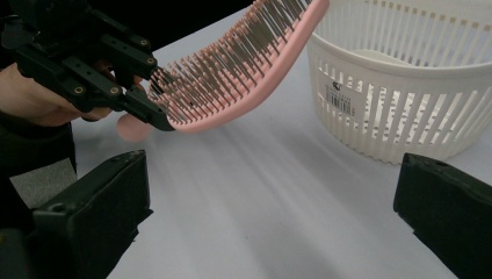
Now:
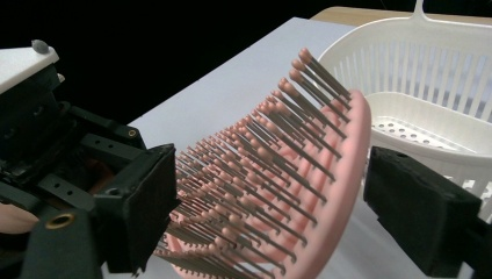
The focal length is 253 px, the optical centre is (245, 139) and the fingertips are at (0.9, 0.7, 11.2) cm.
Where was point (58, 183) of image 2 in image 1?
[79, 64]
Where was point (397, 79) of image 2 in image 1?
[375, 42]
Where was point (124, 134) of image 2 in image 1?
[137, 42]
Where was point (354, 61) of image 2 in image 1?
[341, 17]
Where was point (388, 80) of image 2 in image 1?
[367, 42]
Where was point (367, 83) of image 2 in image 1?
[350, 40]
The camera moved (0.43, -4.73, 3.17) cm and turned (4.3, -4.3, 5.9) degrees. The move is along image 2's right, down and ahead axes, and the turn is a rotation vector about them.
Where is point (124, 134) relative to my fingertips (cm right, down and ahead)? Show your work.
Match in image 1: (137, 42)
Lens distortion: small
With the camera's turn undone = (137, 42) rotated by (-4.3, 4.3, -5.9) degrees = (153, 76)
Shift in y = 76 - 134 = -58 px
Pixels from centre = 76 - 139 = -63 px
Depth = (focal length · move down - pixels from centre · move ahead) / shift = (253 · (-4.73) - (-63) · 3.17) / (-58) = (-1196.69 - (-199.71)) / (-58) = -996.98 / (-58) = 17.2 cm
Right of the camera = (x - centre x) · depth / focal length = (124 - 245) · 17.2 / 253 = -8.2 cm
Down from the camera = (y - centre y) · depth / focal length = (134 - 139) · 17.2 / 253 = -0.3 cm
Offset = (right, down, depth) - fingertips = (-8.2, -0.3, 17.2) - (0.9, 0.7, 11.2) = (-9.1, -1.0, 6.0) cm
Would closing now pinch that exact spot? no
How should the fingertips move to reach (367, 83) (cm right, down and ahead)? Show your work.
Match in image 1: (350, 40)
Lens distortion: small
With the camera's turn undone = (350, 40) rotated by (-4.3, 4.3, -5.9) degrees = (360, 47)
Shift in y = 47 - 83 = -36 px
Pixels from centre = 47 - 139 = -92 px
Depth = (focal length · move down - pixels from centre · move ahead) / shift = (253 · (-4.73) - (-92) · 3.17) / (-36) = (-1196.69 - (-291.64)) / (-36) = -905.05 / (-36) = 25.1 cm
Right of the camera = (x - centre x) · depth / focal length = (367 - 245) · 25.1 / 253 = 12.1 cm
Down from the camera = (y - centre y) · depth / focal length = (83 - 139) · 25.1 / 253 = -5.6 cm
Offset = (right, down, depth) - fingertips = (12.1, -5.6, 25.1) - (0.9, 0.7, 11.2) = (11.2, -6.3, 13.9) cm
Would closing now pinch that exact spot? no
